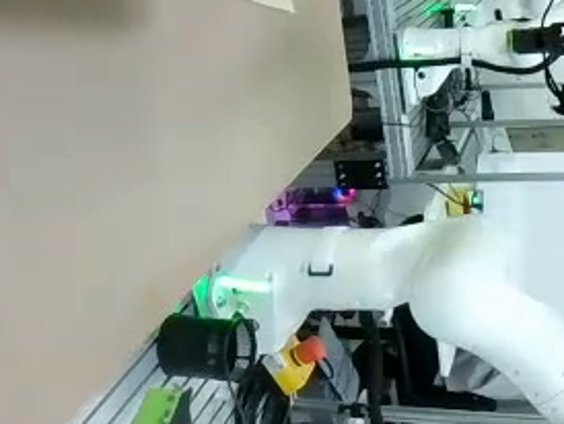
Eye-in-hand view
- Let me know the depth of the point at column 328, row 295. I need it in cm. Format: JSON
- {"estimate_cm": 95}
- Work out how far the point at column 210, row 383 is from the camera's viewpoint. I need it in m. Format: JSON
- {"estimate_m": 1.02}
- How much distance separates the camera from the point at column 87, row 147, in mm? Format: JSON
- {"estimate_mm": 568}
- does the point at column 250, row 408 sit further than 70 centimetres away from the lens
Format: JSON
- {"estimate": true}
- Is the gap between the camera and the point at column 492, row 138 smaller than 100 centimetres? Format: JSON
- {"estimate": false}
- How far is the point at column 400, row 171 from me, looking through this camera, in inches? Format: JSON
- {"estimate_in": 80}
